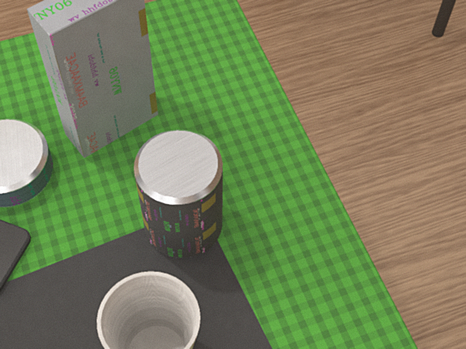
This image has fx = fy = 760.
(1) Compare the can near (180, 192) with the surface at (31, 98): which one is closer to the camera?
Solution: The can near (180, 192)
(2) what is distance between the can near (180, 192) and the box near (97, 67)
Solution: 14.6 centimetres
(3) Which is the more faraway one, the surface at (199, 142) or the surface at (158, 59)?
Solution: The surface at (158, 59)
(4) Kindly provide the distance between the surface at (178, 182) and the surface at (31, 98).
Solution: 26.1 centimetres
